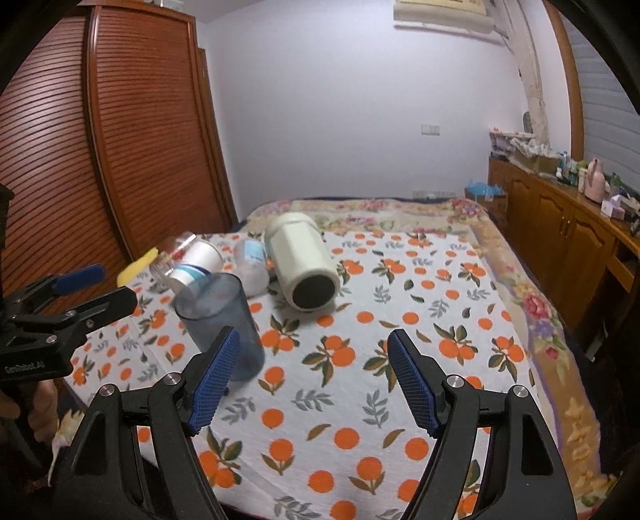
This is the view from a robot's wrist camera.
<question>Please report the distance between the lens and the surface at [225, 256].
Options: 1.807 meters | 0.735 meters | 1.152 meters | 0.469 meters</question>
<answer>0.469 meters</answer>
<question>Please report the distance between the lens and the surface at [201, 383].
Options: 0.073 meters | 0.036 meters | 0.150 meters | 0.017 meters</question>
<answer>0.073 meters</answer>
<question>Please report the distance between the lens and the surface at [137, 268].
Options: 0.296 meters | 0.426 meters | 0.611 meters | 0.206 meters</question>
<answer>0.611 meters</answer>
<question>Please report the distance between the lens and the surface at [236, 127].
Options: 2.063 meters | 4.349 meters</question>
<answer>2.063 meters</answer>
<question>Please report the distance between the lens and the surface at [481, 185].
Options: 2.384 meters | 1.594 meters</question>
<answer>1.594 meters</answer>
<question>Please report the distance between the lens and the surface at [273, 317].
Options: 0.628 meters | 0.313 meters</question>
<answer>0.313 meters</answer>
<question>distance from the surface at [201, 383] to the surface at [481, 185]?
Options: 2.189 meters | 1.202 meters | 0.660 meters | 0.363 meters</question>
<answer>2.189 meters</answer>
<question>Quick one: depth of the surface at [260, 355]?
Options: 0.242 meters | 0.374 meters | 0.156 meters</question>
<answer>0.242 meters</answer>
